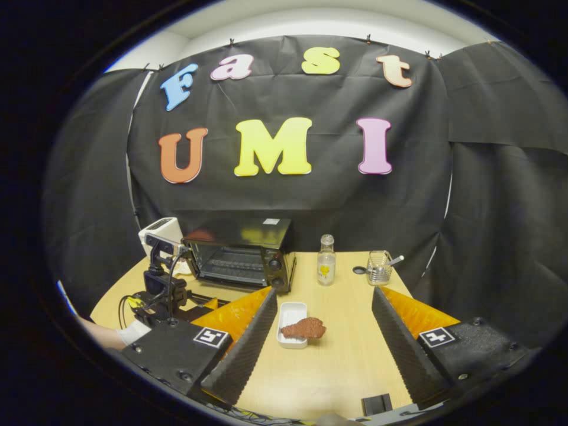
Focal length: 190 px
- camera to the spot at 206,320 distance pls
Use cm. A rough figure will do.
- 9 centimeters.
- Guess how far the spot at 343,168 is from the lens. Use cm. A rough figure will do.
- 76 centimeters.
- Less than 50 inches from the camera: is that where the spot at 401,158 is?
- Yep.
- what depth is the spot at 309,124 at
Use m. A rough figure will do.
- 0.74 meters.
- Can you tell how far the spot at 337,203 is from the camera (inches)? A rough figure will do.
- 31 inches.
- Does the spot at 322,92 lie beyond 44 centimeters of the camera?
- Yep.
